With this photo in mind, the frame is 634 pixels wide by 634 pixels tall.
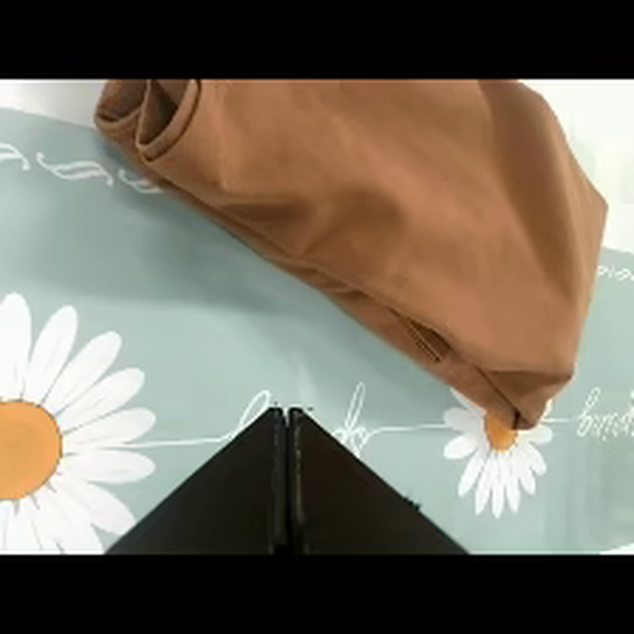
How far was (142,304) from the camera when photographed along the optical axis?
0.978 feet

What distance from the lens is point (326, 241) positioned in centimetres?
33.0

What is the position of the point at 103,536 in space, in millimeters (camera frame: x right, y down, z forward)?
(-80, 87, 284)

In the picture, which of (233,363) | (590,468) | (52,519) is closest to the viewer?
(52,519)

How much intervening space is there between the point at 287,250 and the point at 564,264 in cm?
18.6

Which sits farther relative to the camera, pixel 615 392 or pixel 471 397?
pixel 615 392

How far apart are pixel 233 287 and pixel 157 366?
0.179 feet

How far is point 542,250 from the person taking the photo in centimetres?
40.8

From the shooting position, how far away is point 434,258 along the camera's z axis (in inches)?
14.10

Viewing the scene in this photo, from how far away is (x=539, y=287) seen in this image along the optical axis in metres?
0.41

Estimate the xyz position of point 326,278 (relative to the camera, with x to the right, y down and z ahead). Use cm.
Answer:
(1.7, -2.6, 35.8)

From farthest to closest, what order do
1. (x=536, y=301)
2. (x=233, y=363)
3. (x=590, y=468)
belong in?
1. (x=590, y=468)
2. (x=536, y=301)
3. (x=233, y=363)

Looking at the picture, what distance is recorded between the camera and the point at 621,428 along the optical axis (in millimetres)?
548

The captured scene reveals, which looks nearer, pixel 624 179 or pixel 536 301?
pixel 536 301

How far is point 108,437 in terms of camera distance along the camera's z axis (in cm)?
28.7

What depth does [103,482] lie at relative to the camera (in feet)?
0.94

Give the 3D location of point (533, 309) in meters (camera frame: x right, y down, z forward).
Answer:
(0.141, -0.011, 0.403)

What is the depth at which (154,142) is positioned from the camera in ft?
0.87

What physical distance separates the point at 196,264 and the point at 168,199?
3.2 centimetres

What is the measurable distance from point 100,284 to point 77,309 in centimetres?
1.5

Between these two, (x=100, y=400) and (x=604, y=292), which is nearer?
(x=100, y=400)

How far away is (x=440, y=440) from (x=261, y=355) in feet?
0.47

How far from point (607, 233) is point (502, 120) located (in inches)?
7.62
